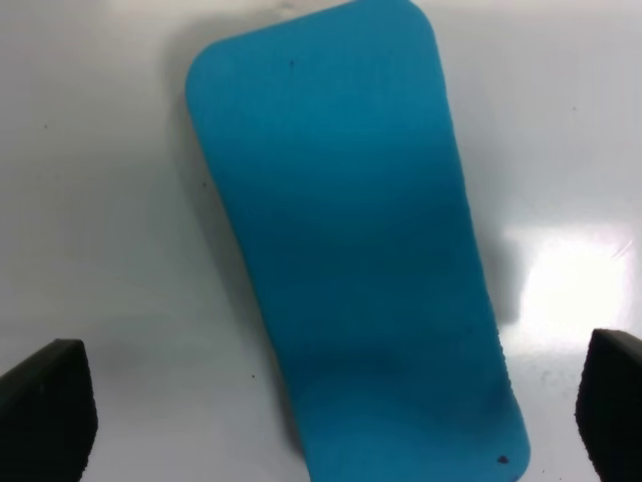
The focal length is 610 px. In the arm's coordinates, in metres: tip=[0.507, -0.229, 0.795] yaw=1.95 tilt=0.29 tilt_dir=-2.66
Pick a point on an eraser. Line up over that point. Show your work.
Eraser: pixel (351, 252)
Where the gripper would land: (333, 352)
Offset right in the picture ≈ 0.004 m
Offset up in the picture ≈ 0.024 m
Picture right, in the arm's axes = (cos(yaw), sin(yaw)) = (cos(1.95), sin(1.95)) = (-0.370, 0.929)
Picture up, in the arm's axes = (-sin(yaw), cos(yaw)) = (-0.929, -0.370)
Move = offset right · picture right + offset up · picture up = 0.004 · (-0.370, 0.929) + 0.024 · (-0.929, -0.370) = (-0.024, -0.005) m
Goal = tip + move = (0.507, -0.229) + (-0.024, -0.005) = (0.483, -0.234) m
Length of the move = √((-0.024)² + (-0.005)²) = 0.025 m
Lined up before the move (within 0.02 m)? 0.025 ≥ 0.02, so no
